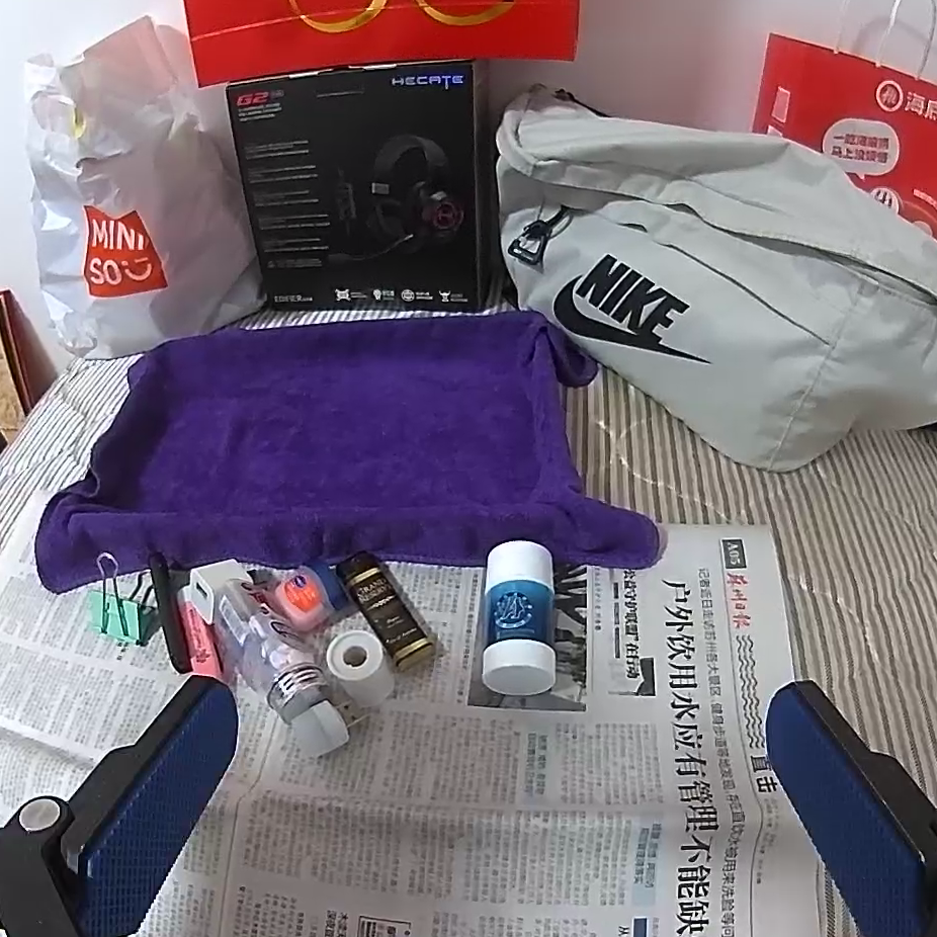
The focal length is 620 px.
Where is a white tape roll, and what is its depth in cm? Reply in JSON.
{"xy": [357, 658], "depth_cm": 29.9}
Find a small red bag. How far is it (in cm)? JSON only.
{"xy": [914, 142], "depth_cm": 36.0}
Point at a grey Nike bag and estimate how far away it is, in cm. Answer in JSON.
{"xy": [722, 270], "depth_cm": 35.8}
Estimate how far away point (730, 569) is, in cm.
34.5
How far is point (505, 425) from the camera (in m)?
0.438
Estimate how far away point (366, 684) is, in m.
0.286
